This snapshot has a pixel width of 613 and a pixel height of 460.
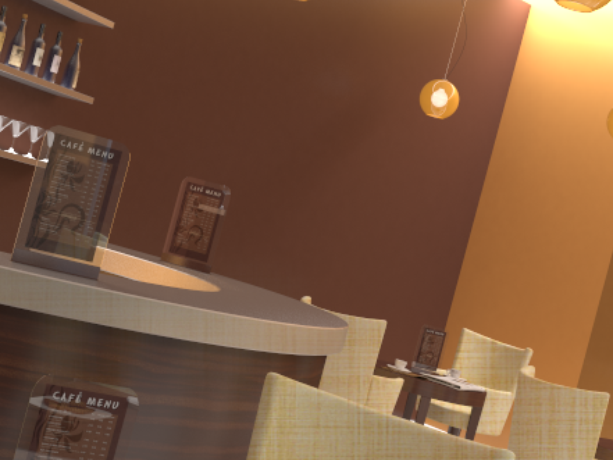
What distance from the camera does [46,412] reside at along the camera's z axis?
2377 millimetres

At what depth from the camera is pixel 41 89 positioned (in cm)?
713

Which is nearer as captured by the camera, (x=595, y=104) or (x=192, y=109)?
(x=192, y=109)

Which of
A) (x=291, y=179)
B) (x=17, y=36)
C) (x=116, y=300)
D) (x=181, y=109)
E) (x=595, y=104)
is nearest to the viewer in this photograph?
(x=116, y=300)

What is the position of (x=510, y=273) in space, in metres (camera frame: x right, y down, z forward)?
(1.68, 0.35, 10.03)

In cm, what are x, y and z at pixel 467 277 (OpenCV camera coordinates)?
(137, 40, 1039)

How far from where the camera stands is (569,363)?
9.39 metres

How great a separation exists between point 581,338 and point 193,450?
604 centimetres

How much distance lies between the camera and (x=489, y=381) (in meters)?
9.17

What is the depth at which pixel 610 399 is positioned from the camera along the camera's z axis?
9.02 meters

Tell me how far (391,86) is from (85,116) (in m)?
2.92

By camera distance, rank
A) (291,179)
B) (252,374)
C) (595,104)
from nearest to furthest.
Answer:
(252,374), (291,179), (595,104)

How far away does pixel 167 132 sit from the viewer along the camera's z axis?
8.15 m

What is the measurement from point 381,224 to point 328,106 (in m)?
1.14

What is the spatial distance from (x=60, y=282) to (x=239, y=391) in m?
0.77

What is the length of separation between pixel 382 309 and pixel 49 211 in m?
6.49

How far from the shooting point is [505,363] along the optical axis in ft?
30.0

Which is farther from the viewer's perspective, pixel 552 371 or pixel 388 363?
pixel 552 371

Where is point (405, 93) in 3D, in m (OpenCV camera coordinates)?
(0.78, -1.08, 9.75)

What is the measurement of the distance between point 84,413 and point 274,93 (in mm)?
6566

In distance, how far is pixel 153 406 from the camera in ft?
12.2

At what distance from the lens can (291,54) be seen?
29.1 feet

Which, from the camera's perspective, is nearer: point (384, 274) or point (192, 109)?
point (192, 109)
